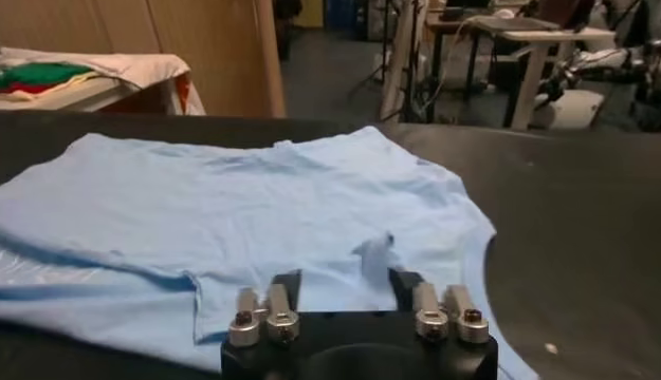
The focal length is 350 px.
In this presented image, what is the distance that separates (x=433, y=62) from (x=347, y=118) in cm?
97.3

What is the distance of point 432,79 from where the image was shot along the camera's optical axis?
2175mm

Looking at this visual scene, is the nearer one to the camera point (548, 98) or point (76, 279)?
point (76, 279)

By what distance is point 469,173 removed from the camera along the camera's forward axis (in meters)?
0.444

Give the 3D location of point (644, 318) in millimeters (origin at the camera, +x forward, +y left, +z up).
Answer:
(257, -235, -96)

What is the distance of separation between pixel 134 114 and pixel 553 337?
2.379ft

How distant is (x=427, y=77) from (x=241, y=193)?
2037 millimetres

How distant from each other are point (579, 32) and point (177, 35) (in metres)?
1.778

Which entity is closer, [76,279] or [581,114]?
[76,279]

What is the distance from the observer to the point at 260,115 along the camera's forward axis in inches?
82.84

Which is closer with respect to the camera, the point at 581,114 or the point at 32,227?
the point at 32,227

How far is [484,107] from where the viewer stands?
3.066 meters

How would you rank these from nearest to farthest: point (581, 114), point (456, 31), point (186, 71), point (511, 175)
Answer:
point (511, 175) → point (186, 71) → point (456, 31) → point (581, 114)

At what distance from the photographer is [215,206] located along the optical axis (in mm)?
397

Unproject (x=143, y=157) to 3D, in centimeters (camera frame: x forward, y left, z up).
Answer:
(50.0, 27.0, 4.6)

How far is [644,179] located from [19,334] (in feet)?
2.131

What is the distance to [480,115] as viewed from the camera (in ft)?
9.502

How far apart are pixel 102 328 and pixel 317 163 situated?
291 millimetres

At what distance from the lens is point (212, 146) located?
53.4 centimetres

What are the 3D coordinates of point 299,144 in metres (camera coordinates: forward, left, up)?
(0.521, 0.046, 0.068)

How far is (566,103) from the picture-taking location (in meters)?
2.443

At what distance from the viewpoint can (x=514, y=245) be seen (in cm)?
33.0

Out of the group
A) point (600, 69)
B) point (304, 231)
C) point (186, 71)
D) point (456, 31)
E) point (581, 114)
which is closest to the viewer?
point (304, 231)
